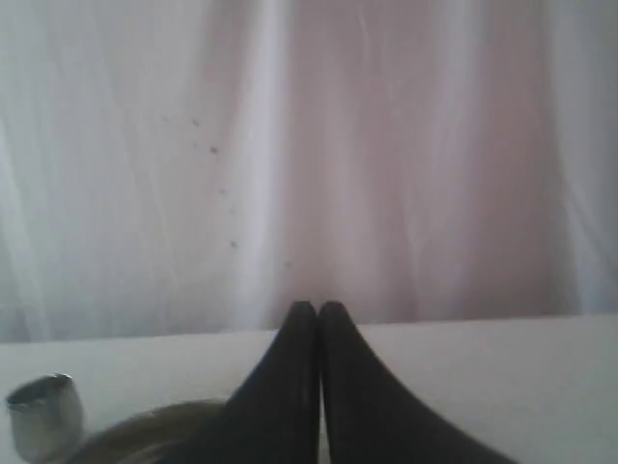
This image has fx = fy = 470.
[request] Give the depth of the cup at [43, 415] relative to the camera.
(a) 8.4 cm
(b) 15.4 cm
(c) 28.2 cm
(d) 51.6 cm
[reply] (d) 51.6 cm
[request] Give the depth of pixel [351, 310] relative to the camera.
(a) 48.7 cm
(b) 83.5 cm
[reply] (b) 83.5 cm
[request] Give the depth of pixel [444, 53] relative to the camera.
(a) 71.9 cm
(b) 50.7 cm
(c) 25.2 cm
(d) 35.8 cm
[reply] (a) 71.9 cm
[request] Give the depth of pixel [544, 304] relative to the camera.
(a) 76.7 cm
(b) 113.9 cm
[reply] (a) 76.7 cm
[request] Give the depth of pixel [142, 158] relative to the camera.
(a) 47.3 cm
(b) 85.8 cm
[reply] (b) 85.8 cm
